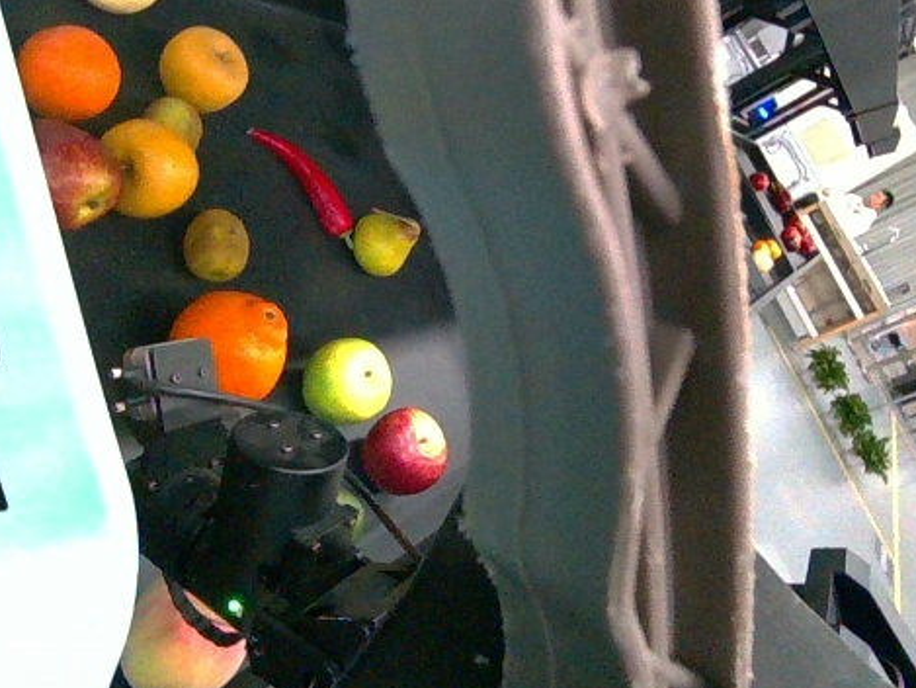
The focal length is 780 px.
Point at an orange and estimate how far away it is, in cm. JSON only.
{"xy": [245, 325], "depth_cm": 61.1}
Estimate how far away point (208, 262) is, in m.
0.681
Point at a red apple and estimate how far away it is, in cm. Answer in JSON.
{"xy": [405, 444], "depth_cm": 73.4}
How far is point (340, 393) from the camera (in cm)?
71.3
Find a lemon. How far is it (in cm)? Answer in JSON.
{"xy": [217, 243], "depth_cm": 68.2}
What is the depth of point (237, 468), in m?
0.358
